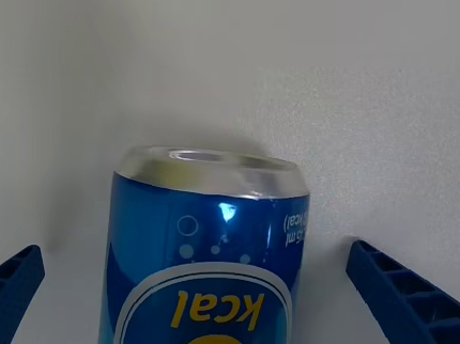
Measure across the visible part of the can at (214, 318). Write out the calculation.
Real size ≈ 4.6 cm
Endpoints: (101, 308), (290, 325)
Apparent size = √((290 - 101)² + (325 - 308)²) = 190 px
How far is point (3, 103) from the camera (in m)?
0.14
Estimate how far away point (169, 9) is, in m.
0.14
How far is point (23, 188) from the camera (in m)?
0.14
